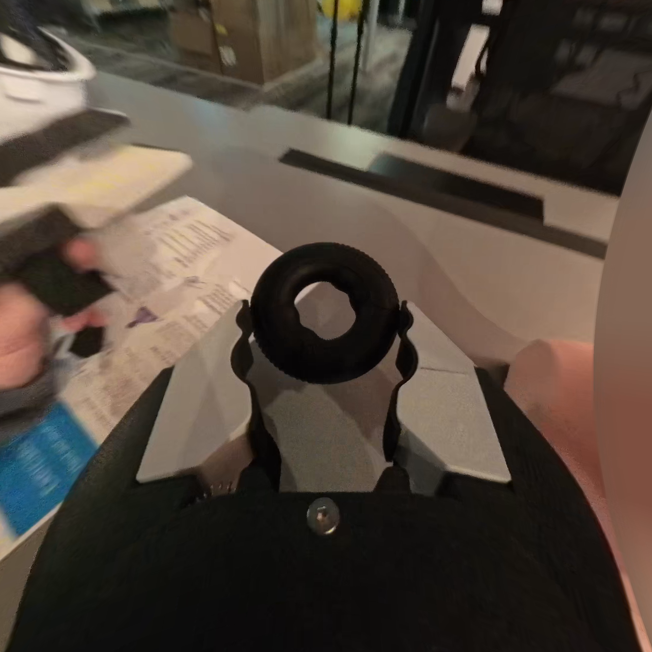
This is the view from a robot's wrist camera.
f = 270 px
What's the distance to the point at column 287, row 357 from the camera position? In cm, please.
Looks like 12.9 cm.
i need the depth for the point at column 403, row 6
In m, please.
Maybe 4.416 m.
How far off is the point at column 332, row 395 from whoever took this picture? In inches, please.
Around 8.3 in.
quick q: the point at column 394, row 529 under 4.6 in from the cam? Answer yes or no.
yes
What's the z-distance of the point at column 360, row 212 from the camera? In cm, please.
The depth is 35.1 cm.
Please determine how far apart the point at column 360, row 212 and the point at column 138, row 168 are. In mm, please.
About 267 mm, straight-line.
